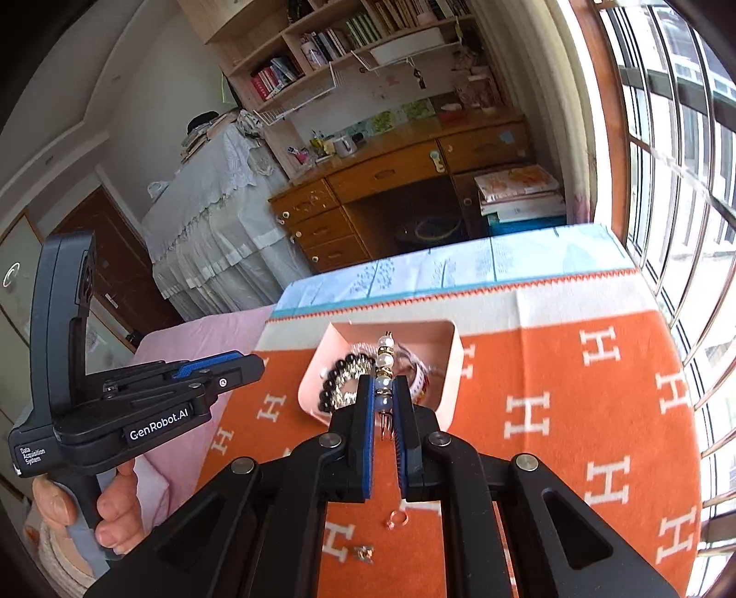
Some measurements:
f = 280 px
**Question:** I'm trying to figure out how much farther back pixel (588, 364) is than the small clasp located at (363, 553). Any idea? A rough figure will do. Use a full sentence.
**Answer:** Relative to the small clasp located at (363, 553), pixel (588, 364) is further back by 0.04m.

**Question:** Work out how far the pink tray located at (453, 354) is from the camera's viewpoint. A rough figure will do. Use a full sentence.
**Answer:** The camera depth at the pink tray located at (453, 354) is 0.28m.

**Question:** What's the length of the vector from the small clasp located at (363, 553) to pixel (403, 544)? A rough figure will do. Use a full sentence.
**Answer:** The straight-line distance between the small clasp located at (363, 553) and pixel (403, 544) is 0.04m.

